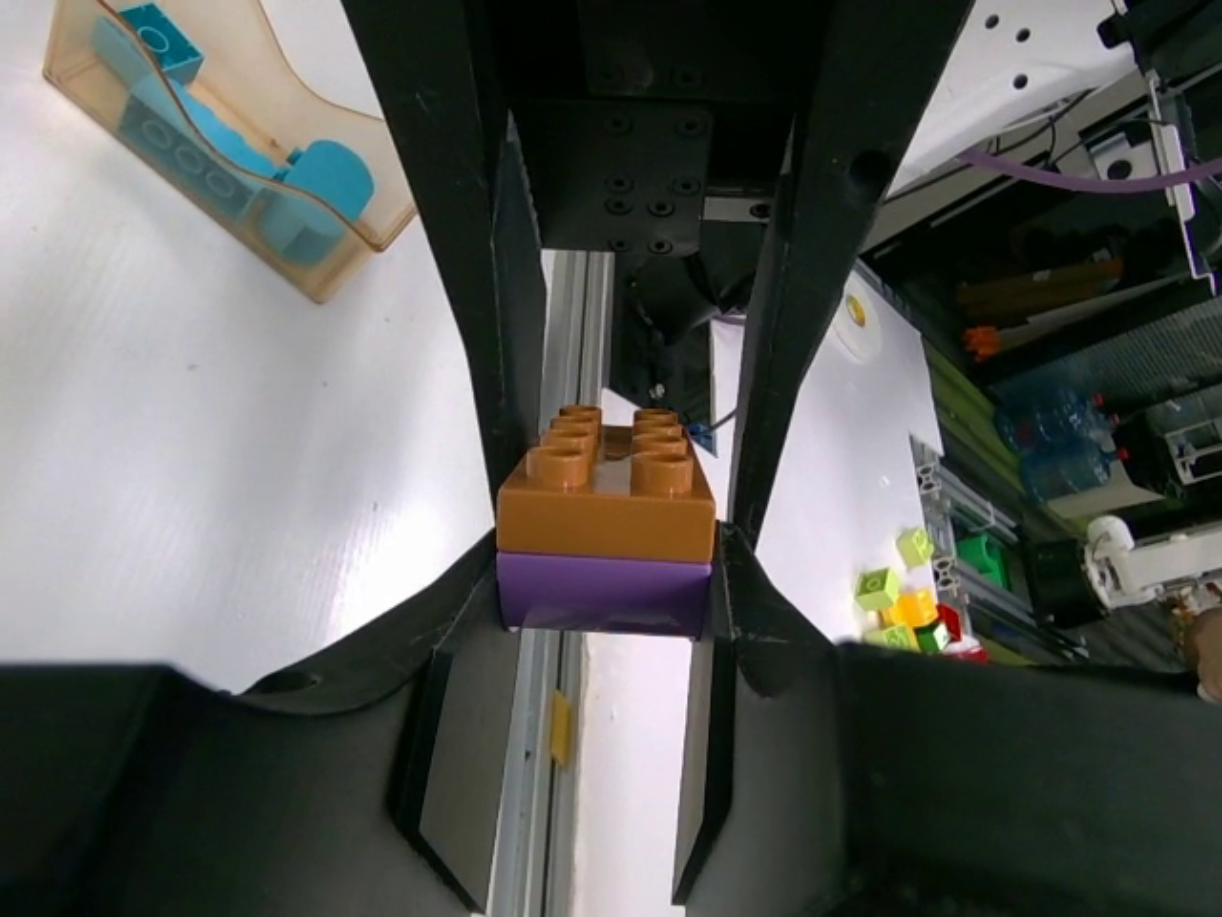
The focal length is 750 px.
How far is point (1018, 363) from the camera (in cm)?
417.7
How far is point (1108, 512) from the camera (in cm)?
430.8
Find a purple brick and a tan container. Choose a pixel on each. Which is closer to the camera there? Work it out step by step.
Purple brick: at (608, 591), depth ≈ 11.4 cm
Tan container: at (335, 260), depth ≈ 37.9 cm
Depths: 11.4 < 37.9
Closer: purple brick
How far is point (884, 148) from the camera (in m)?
0.12
